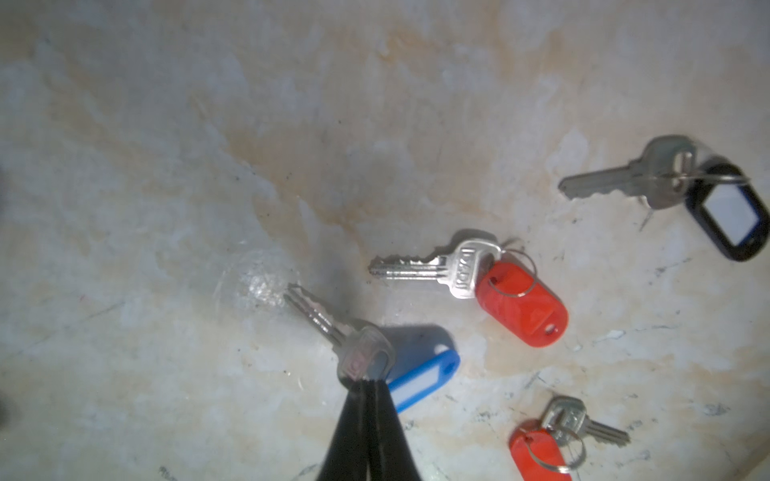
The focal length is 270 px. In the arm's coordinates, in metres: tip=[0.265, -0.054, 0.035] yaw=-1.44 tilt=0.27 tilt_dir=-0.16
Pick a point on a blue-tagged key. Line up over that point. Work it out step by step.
Blue-tagged key: pixel (416, 381)
Spot straight below the gripper: (373, 355)
Gap right in the picture ≈ 0.020 m
Gap up in the picture ≈ -0.012 m
Picture right, in the arm's axes = (cos(yaw), sin(yaw)) = (cos(-1.44), sin(-1.44)) = (0.130, -0.991)
Picture up, in the arm's axes = (-sin(yaw), cos(yaw)) = (0.991, 0.130)
Move = gap right · picture right + gap up · picture up = 0.020 · (0.130, -0.991) + (-0.012) · (0.991, 0.130) = (-0.009, -0.021) m
New position = tip + move = (0.265, -0.054) + (-0.009, -0.021) = (0.256, -0.075) m
Length of the move = √((-0.009)² + (-0.021)²) = 0.023 m
Lined up before the move (within 0.02 m)? 0.023 ≥ 0.02, so no
